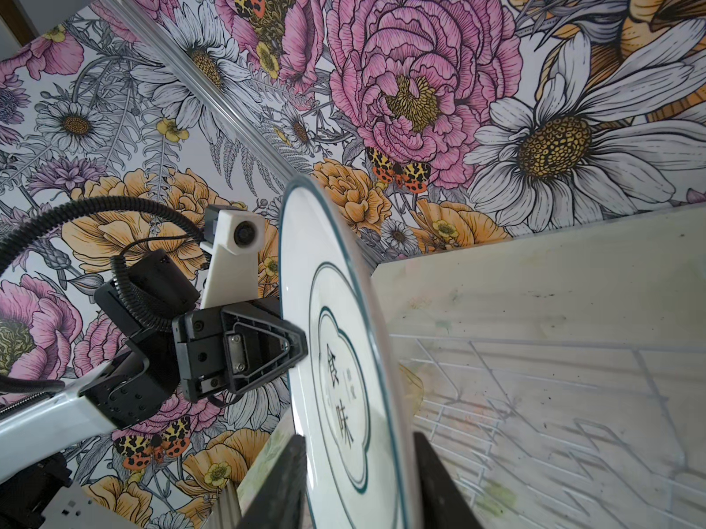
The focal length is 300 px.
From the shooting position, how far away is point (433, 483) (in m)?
0.07

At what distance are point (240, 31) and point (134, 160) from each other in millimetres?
387

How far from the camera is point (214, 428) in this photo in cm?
77.1

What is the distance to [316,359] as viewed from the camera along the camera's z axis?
0.17 metres

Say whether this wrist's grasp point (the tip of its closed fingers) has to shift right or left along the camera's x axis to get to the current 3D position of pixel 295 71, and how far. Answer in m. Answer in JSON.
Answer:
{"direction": "left", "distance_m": 0.116}

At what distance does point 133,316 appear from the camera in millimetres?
283

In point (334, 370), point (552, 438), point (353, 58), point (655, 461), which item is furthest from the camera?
point (353, 58)

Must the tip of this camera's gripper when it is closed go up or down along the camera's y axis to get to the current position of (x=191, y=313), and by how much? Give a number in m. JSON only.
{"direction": "up", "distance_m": 0.020}

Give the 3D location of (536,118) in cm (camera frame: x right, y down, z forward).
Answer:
(25.6, -18.9, 41.9)

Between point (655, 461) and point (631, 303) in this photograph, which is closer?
point (655, 461)

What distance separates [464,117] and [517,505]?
1.602ft

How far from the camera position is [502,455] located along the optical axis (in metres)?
0.33

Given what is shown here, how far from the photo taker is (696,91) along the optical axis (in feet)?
1.03

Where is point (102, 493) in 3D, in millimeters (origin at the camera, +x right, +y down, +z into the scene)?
(-571, 488, 653)

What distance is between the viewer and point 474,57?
16.23 inches

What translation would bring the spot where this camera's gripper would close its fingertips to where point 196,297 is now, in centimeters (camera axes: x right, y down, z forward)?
(-15.7, -2.3, 20.7)

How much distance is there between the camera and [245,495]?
674 millimetres

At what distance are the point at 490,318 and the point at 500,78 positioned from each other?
1.078 ft

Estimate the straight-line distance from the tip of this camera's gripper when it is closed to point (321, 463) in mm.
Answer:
79

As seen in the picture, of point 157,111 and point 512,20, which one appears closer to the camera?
point 512,20

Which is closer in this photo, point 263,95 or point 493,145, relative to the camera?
point 493,145

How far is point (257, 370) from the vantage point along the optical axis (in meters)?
0.21

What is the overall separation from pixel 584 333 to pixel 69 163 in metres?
1.02

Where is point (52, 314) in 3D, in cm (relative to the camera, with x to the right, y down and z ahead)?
(-65.6, 10.1, 64.7)

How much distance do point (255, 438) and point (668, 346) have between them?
87.9 centimetres

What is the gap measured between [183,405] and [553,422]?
31.43 inches

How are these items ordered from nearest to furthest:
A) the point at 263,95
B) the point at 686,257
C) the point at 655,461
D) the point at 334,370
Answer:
1. the point at 334,370
2. the point at 655,461
3. the point at 686,257
4. the point at 263,95
